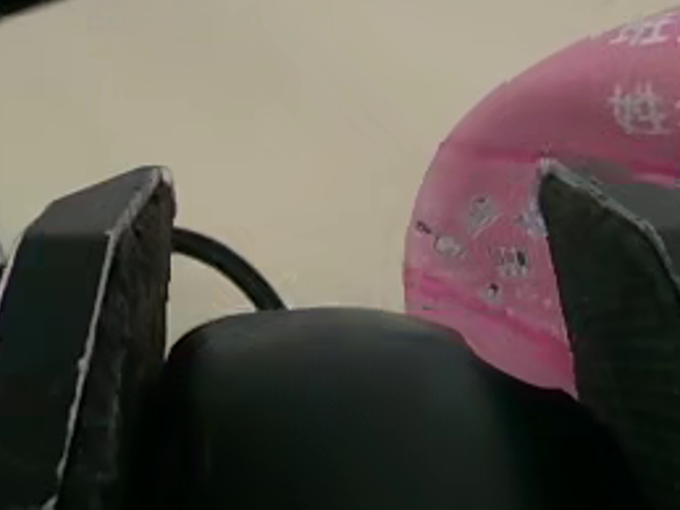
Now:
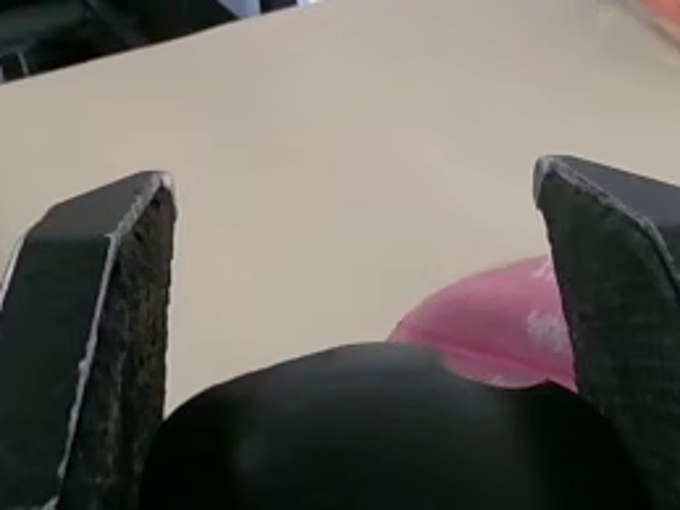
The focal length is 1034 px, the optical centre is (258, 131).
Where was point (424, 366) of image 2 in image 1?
on the gripper
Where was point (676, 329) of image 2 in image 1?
on the gripper
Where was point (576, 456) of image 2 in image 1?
on the gripper
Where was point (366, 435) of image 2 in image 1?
on the gripper
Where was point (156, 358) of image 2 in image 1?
on the gripper
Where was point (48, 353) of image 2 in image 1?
on the gripper
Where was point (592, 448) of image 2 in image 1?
on the gripper
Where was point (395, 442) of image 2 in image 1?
on the gripper
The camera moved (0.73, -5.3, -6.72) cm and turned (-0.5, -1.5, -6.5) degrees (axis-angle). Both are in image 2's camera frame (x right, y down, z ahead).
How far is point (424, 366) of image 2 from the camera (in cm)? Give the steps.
In image 1: it moves with the camera, so can't triangulate
Depth ~ 8.0 cm
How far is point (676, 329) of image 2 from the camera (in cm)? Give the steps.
In image 1: it moves with the camera, so can't triangulate
Depth ~ 6.9 cm
